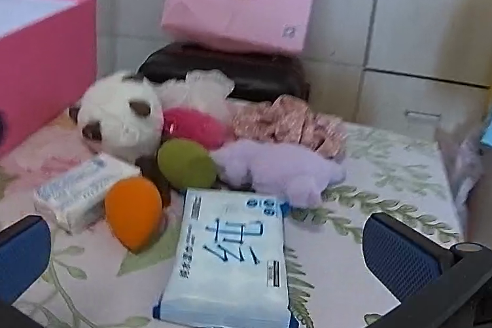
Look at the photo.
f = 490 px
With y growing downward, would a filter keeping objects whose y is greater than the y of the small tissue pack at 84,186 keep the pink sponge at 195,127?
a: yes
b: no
b
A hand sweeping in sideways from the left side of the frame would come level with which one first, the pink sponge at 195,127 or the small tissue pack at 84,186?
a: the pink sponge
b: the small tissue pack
b
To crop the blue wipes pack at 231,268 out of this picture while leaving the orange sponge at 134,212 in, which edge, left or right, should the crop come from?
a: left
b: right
b
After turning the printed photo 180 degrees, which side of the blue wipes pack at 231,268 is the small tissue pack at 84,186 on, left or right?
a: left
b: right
b
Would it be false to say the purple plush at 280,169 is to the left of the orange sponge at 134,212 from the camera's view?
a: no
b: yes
b
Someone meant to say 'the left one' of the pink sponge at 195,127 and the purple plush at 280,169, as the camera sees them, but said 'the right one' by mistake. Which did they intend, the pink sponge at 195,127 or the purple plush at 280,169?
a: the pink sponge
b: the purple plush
a
